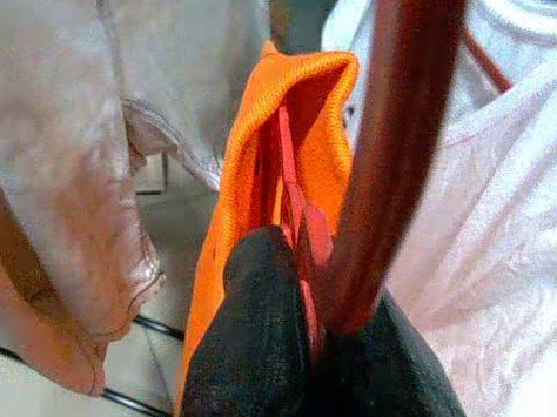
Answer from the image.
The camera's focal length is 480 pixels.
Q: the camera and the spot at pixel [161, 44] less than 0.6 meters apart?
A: Yes.
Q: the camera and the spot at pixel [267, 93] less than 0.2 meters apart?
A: Yes.
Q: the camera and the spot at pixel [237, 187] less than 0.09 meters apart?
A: No.
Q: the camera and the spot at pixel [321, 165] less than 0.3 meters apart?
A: Yes.
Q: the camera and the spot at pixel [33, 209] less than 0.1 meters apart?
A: No.
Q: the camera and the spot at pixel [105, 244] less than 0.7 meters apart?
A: Yes.
